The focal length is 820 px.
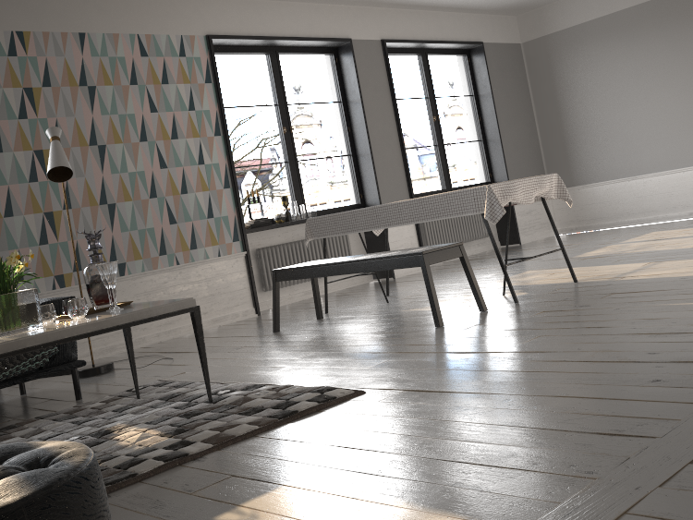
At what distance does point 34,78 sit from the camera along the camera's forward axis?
6371 mm

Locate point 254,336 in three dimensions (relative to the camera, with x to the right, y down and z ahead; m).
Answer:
(-0.67, 0.56, 6.10)

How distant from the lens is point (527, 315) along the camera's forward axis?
473cm

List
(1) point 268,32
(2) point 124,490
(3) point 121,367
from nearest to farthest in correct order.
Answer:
(2) point 124,490, (3) point 121,367, (1) point 268,32

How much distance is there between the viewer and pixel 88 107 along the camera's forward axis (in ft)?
21.8

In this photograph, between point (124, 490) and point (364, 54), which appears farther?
point (364, 54)

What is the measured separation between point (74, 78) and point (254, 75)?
4073 centimetres

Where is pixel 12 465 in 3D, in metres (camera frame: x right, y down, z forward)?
(-0.73, 0.44, 1.86)

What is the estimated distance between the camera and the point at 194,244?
284 inches

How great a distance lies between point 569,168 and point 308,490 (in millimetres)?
8900

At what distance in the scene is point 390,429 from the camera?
113 inches

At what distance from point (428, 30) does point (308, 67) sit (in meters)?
40.5

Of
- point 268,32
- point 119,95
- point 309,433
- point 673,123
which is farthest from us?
point 673,123

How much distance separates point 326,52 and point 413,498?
7100 millimetres

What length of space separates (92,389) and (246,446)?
234 cm

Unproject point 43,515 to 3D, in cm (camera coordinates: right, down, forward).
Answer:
(-57, 48, 163)

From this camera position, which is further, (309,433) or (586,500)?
(309,433)

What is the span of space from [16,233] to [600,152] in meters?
7.03

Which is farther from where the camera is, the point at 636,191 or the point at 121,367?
the point at 636,191

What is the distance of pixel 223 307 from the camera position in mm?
7353

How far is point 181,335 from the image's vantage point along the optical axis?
7036mm

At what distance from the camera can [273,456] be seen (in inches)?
111

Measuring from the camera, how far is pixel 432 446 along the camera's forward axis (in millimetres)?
2582
